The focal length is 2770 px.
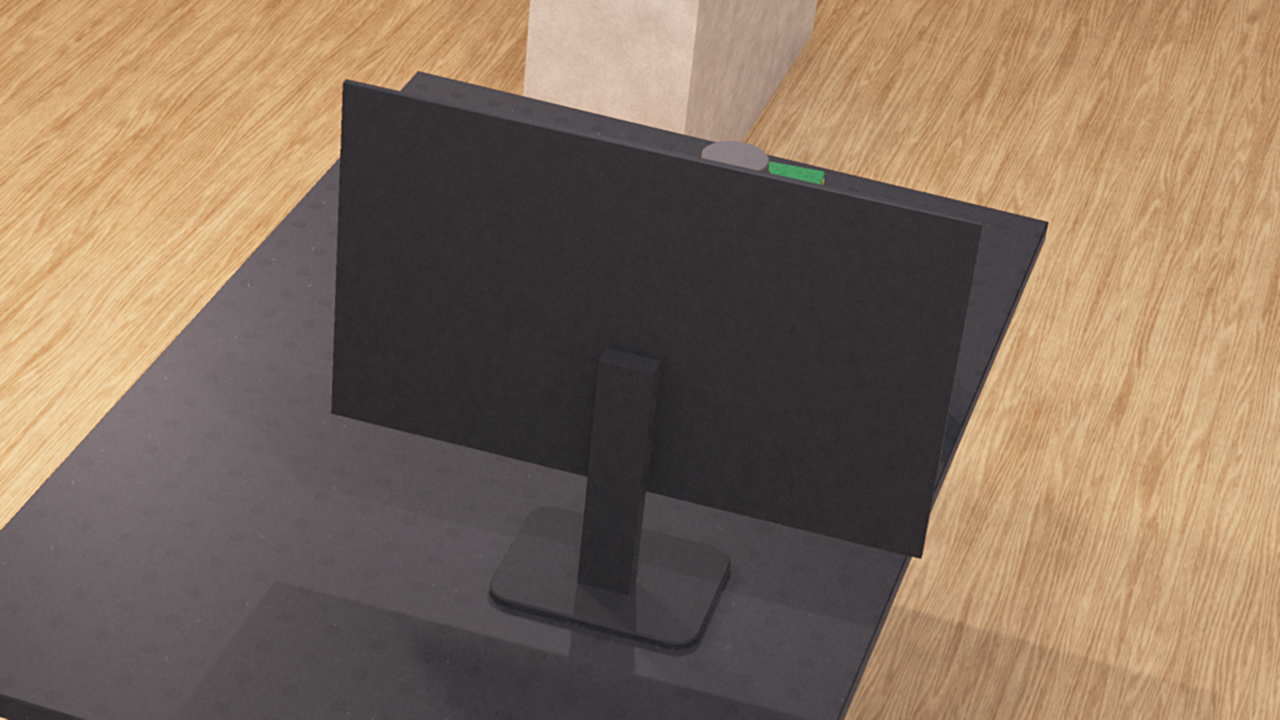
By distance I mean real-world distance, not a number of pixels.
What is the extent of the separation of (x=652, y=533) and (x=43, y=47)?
249.9 centimetres

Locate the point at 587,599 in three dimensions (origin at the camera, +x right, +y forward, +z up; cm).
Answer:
(-5.3, 278.0, -24.1)

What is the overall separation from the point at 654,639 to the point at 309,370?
0.58m

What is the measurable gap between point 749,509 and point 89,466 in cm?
71.1

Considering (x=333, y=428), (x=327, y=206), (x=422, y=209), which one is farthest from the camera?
(x=327, y=206)

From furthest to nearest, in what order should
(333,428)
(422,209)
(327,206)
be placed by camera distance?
(327,206), (333,428), (422,209)

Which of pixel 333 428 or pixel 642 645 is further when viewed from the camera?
pixel 333 428

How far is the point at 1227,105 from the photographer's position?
17.172 ft

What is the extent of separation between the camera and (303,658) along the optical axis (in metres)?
2.68

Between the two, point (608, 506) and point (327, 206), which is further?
point (327, 206)

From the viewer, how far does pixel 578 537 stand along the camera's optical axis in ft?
9.40

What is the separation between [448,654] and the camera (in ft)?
8.88

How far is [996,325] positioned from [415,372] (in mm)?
850

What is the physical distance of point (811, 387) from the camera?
103.62 inches

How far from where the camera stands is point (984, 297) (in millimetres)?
3354

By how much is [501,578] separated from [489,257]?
347mm

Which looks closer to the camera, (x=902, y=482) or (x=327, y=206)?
(x=902, y=482)

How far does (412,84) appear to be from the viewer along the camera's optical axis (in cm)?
367.5

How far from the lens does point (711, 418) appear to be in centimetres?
268.3

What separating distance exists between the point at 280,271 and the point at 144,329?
1.07 metres

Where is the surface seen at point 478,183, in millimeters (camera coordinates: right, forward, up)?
(-153, 2620, 167)

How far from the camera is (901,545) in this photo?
106.18 inches

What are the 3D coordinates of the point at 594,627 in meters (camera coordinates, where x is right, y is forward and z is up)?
(-0.045, 2.754, -0.266)
